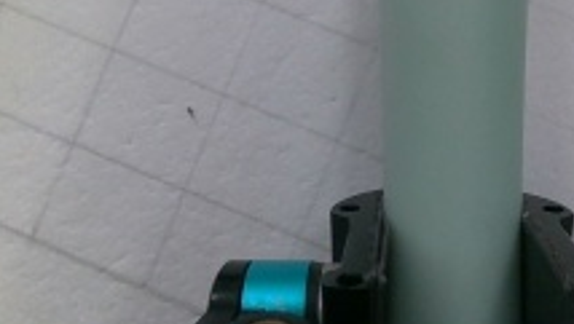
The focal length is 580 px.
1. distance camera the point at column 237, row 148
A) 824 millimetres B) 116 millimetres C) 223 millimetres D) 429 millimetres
B
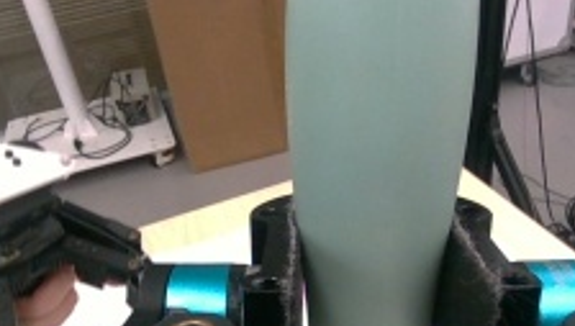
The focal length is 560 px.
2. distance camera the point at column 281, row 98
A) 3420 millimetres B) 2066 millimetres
B
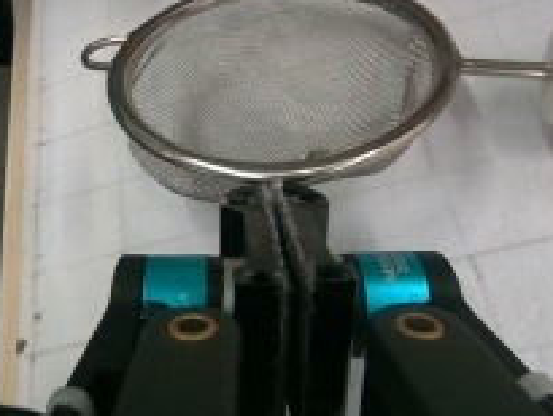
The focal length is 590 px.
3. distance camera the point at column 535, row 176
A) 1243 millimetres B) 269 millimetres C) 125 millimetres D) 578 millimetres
C
